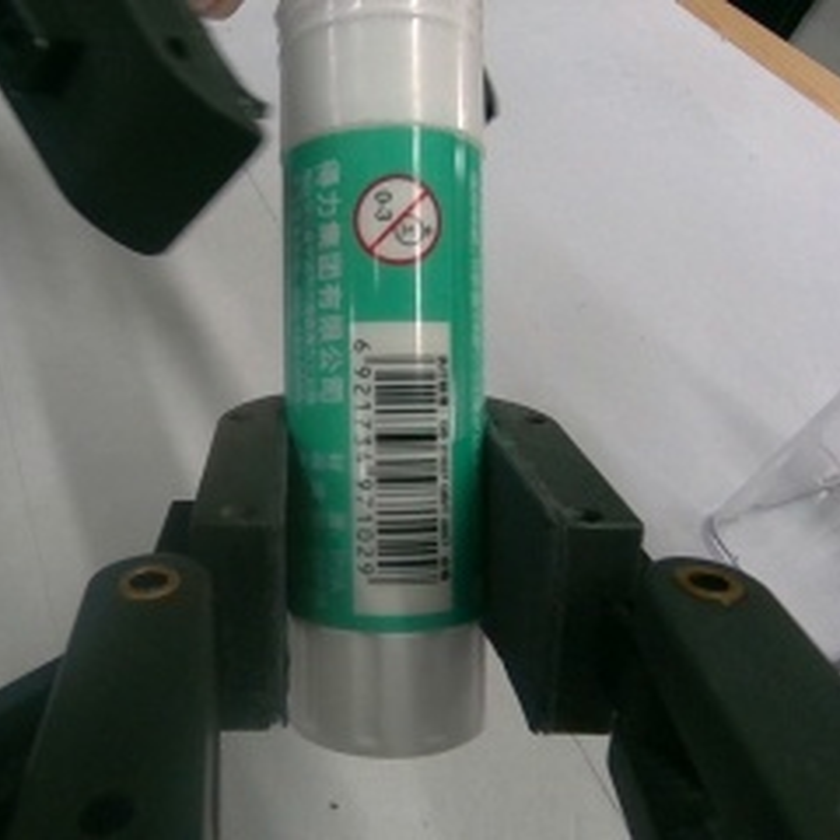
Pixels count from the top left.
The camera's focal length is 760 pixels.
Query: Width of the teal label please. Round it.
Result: 2cm
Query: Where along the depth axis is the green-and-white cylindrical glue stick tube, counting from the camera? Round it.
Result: 9cm
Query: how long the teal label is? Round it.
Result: 6cm
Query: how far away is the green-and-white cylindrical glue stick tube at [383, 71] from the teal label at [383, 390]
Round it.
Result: 4cm
